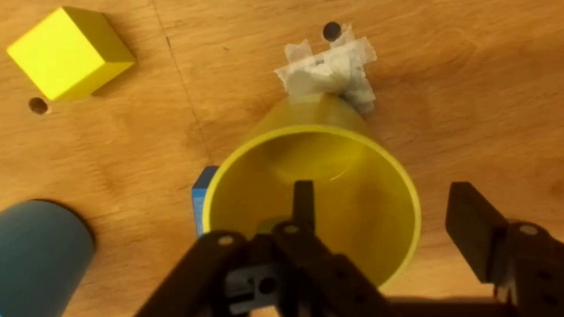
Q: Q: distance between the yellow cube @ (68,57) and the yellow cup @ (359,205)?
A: 14.6 centimetres
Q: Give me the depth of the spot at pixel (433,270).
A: 25.2 centimetres
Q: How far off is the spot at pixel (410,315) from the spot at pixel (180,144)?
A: 17.2 centimetres
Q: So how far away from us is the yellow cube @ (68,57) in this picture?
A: 18.8 centimetres
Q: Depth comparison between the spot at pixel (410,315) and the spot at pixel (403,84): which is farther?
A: the spot at pixel (403,84)
